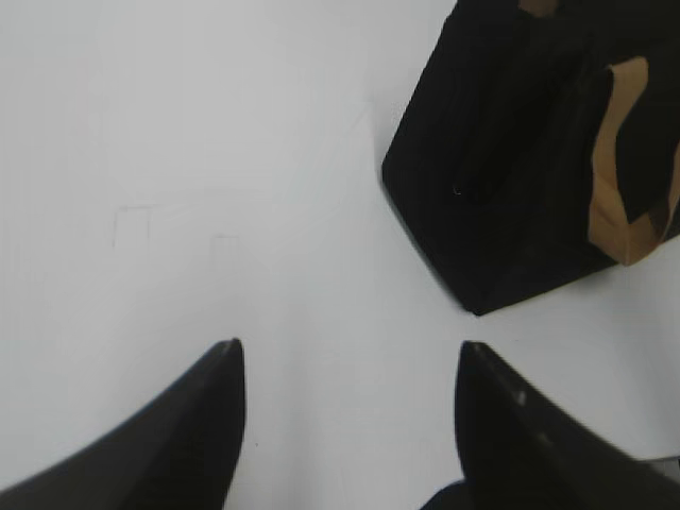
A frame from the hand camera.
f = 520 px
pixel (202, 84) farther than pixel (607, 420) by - 16.5cm
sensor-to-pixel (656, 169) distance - 32.4cm
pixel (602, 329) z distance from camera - 38.1cm
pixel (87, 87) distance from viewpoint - 49.4cm
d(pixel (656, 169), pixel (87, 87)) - 47.3cm
